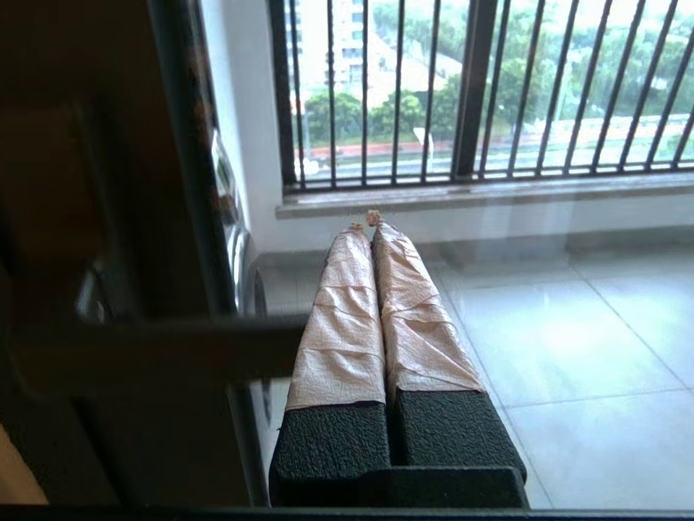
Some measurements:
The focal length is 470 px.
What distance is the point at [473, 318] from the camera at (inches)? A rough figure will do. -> That's 69 in.
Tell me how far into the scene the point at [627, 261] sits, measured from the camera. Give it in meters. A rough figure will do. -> I'd estimate 2.03 m.
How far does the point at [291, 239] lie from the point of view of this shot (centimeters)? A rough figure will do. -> It's 196 cm away.
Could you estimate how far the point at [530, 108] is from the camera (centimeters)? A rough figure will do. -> Somewhere near 191 cm.
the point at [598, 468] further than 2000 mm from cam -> No.
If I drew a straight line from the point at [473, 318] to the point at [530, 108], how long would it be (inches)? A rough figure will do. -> It comes to 35 in.
